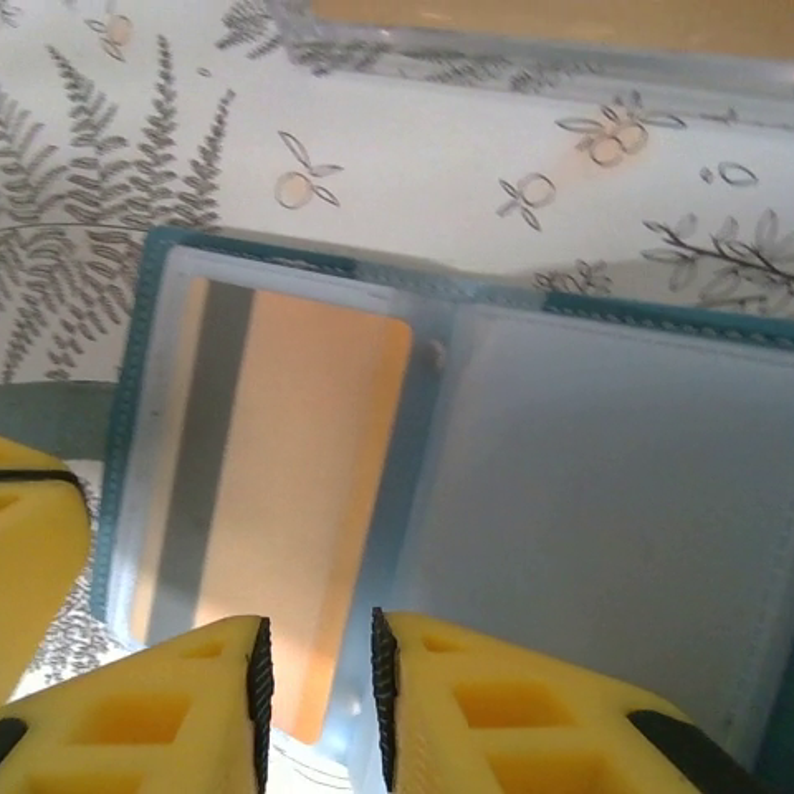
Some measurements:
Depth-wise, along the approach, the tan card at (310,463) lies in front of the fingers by 3.9cm.
